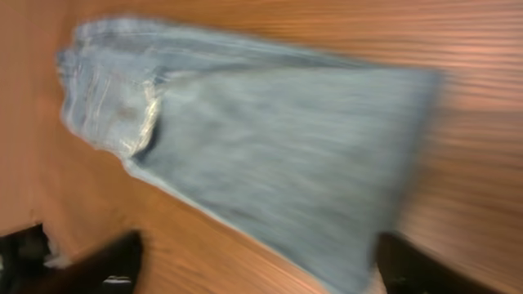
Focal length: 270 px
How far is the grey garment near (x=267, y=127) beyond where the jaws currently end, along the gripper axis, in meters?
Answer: 0.192 meters
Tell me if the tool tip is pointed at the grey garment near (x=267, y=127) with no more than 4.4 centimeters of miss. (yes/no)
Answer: Yes
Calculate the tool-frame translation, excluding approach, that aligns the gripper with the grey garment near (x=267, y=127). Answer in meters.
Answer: Right: 0.008 meters; down: 0.028 meters
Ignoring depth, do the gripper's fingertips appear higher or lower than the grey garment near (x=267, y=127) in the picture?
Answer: Lower
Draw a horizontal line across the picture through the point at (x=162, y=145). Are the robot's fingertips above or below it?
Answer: Below
